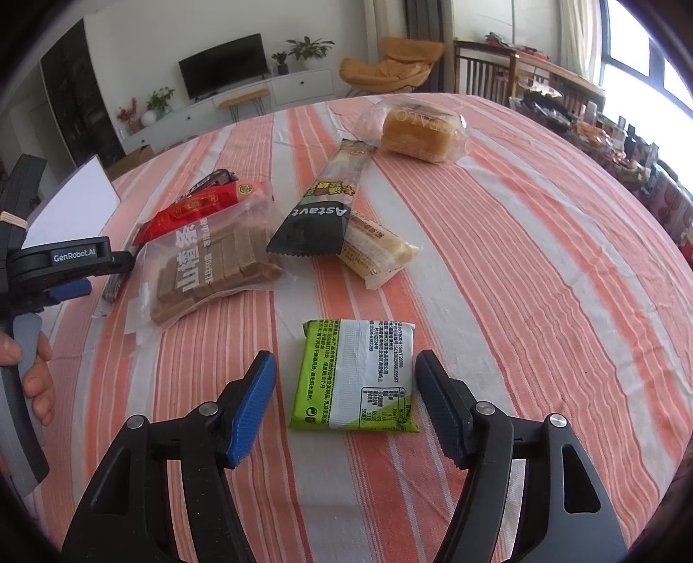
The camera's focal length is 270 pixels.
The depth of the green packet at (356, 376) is 0.109m.
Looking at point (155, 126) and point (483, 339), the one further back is point (155, 126).
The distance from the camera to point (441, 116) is 0.219m.
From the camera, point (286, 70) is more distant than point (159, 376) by 1.787m.
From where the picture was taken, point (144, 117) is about 1.751m away.
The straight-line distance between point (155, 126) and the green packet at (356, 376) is 3.073m.
